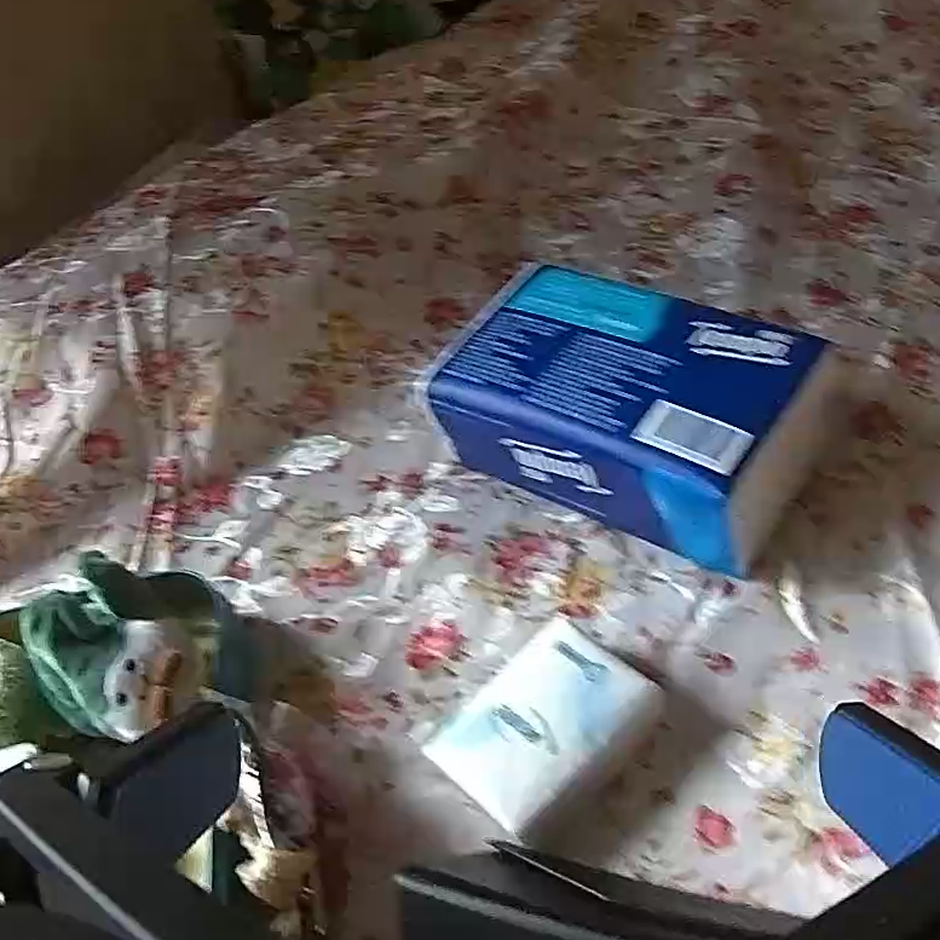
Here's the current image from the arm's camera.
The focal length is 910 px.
Given the white pocket tissue pack and the blue Tempo tissue box at pixel x=645, y=410, the object that is smaller in reality is the white pocket tissue pack.
The vertical direction in the picture that takes the white pocket tissue pack to the blue Tempo tissue box at pixel x=645, y=410 is up.
the way the blue Tempo tissue box at pixel x=645, y=410 has to move sideways to be horizontally centred in the shot: left.
